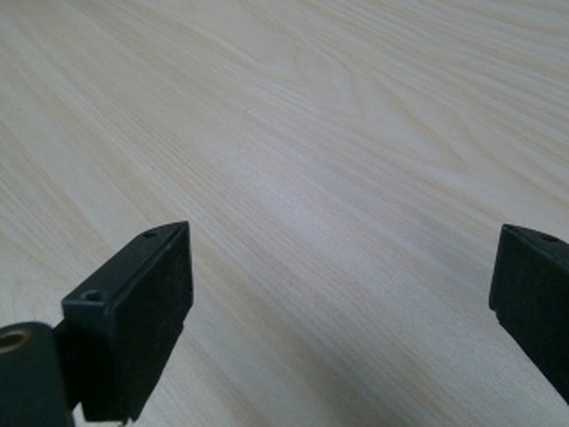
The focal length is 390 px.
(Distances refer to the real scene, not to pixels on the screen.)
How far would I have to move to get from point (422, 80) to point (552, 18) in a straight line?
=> roughly 9.4 centimetres
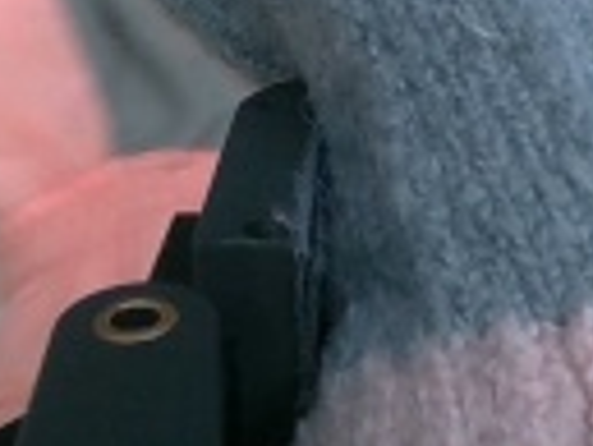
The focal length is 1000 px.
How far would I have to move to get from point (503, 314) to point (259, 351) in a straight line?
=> roughly 1.9 centimetres
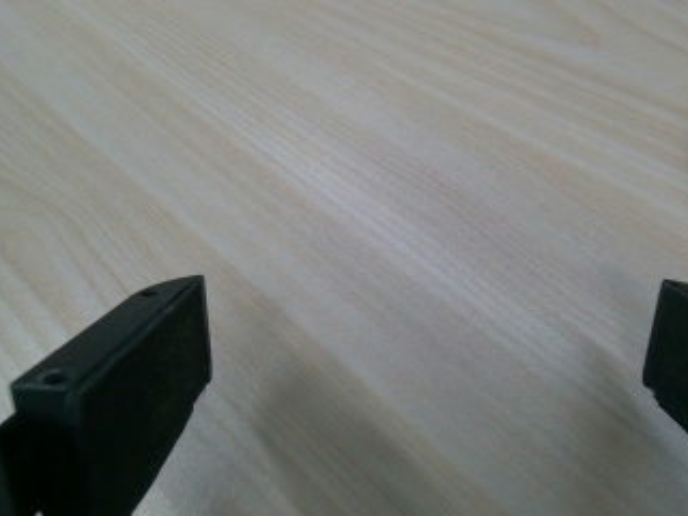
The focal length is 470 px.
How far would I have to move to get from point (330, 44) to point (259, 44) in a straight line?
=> roughly 2.5 centimetres
